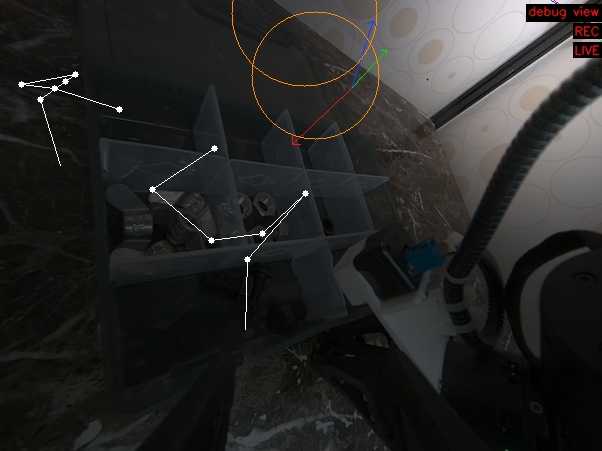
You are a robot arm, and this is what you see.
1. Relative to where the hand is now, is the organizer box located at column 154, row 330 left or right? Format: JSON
{"estimate": "left"}
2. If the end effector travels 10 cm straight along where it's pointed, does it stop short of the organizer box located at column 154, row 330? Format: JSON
{"estimate": false}
